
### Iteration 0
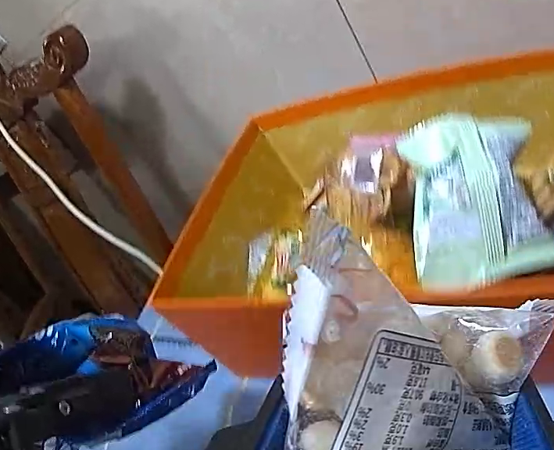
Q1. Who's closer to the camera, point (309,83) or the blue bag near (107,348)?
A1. blue bag near (107,348)

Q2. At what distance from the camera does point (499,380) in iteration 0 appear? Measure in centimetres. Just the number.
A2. 9.9

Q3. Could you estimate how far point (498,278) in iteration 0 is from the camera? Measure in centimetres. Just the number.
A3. 23.7


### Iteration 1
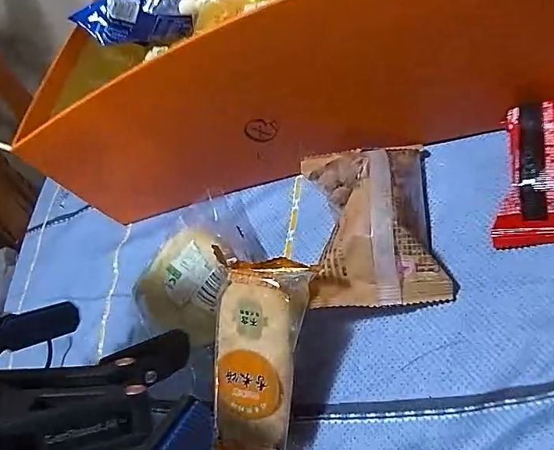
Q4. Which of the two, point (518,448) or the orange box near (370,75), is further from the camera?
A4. orange box near (370,75)

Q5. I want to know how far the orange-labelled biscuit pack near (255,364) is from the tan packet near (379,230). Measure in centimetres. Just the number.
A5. 7.9

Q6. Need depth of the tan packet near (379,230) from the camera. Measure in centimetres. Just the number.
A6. 20.5

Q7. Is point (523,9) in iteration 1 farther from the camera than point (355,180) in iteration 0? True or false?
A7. false

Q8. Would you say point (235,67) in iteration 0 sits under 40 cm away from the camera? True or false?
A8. false

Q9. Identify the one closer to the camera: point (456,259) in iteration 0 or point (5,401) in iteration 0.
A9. point (5,401) in iteration 0

